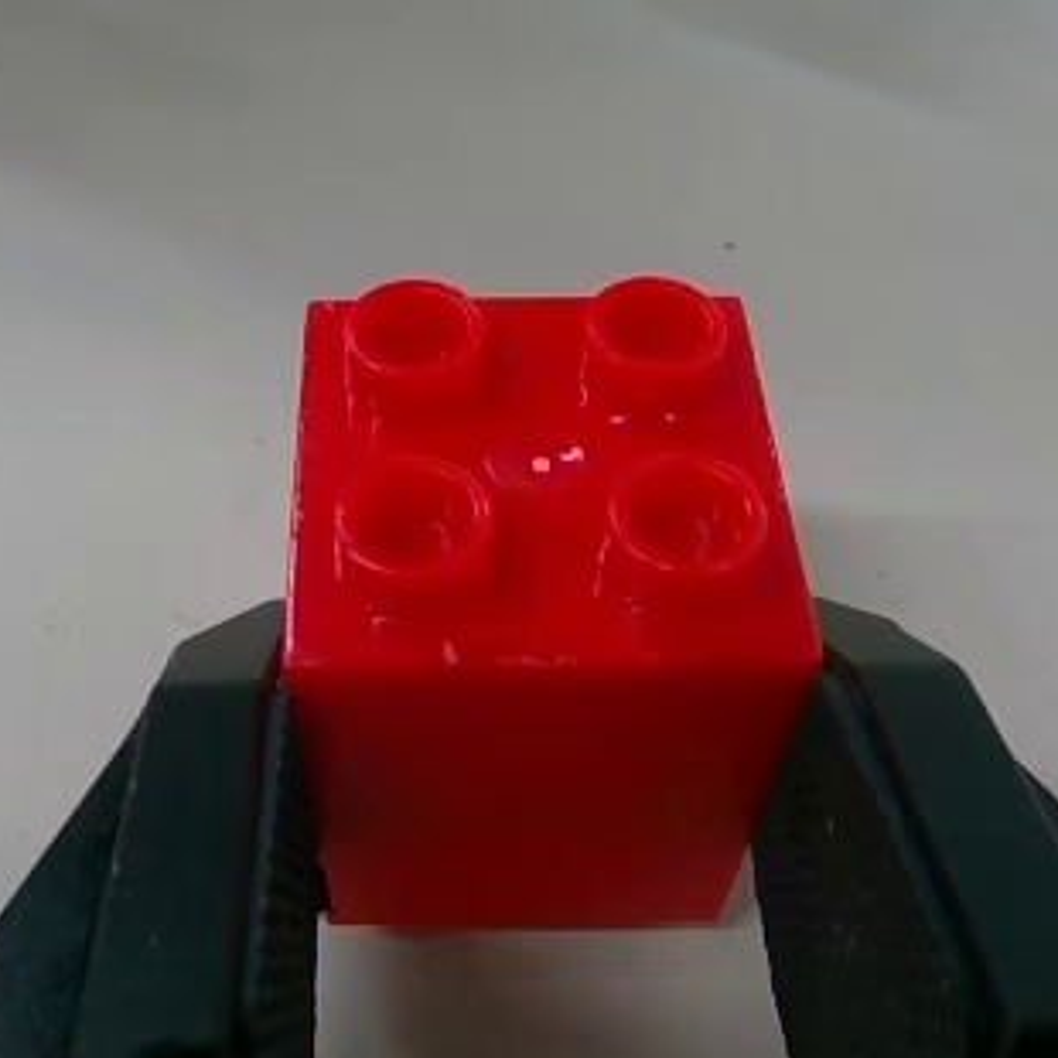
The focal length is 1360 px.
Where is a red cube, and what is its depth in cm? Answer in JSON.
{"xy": [554, 650], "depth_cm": 7.5}
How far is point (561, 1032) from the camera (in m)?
0.10
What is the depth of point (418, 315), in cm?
9.0
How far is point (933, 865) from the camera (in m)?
0.07
